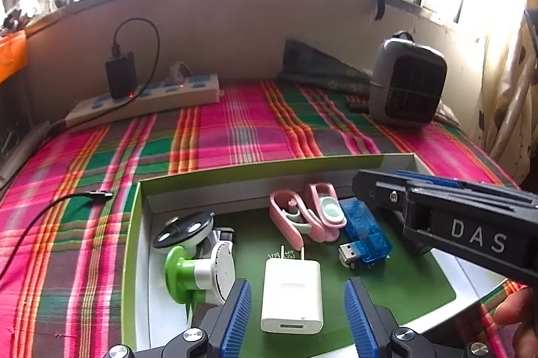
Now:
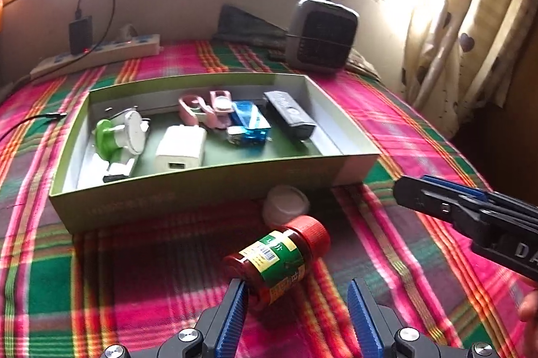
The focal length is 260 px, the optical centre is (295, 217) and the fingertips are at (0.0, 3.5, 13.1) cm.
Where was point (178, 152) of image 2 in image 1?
[293, 316]
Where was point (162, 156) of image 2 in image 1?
[271, 319]
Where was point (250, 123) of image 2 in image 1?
[370, 244]
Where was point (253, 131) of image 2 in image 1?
[373, 254]
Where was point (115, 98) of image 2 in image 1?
[179, 189]
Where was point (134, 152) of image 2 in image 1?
[222, 299]
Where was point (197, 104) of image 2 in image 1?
[296, 206]
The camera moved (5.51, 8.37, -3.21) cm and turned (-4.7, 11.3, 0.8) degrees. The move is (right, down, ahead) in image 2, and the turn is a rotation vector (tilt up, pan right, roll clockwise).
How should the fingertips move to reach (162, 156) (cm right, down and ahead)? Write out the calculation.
Match in image 1: (271, 319)
Lens distortion: too large to triangulate
Estimated depth ≈ 15.8 cm
Right of the camera ≈ -9.1 cm
Down from the camera ≈ -4.2 cm
Offset = (right, down, depth) - fingertips = (-9.1, -4.2, 15.8) - (0.0, 3.5, 13.1) = (-9.1, -7.7, 2.7) cm
If I closed now, would that point be between the fingertips? no
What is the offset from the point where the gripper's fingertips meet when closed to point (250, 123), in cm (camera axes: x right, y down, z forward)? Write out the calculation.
Match in image 1: (370, 244)
Lens distortion: small
Corrected for the turn = (370, 244) rotated by (4.7, -11.3, -0.8) degrees = (317, 221)
Disparity in y = 221 - 123 = 98 px
Pixels from centre = 221 - 217 = 4 px
Depth = (focal length * move down - pixels from centre * move ahead) / disparity = (260 * 8.37 - 4 * (-3.21)) / 98 = (2176.2 - (-12.84)) / 98 = 2189.04 / 98 = 22.3 cm
Right of the camera ≈ -4.1 cm
Down from the camera ≈ -8.6 cm
Offset = (right, down, depth) - fingertips = (-4.1, -8.6, 22.3) - (0.0, 3.5, 13.1) = (-4.1, -12.1, 9.2) cm
If I closed now, would that point be between the fingertips? no
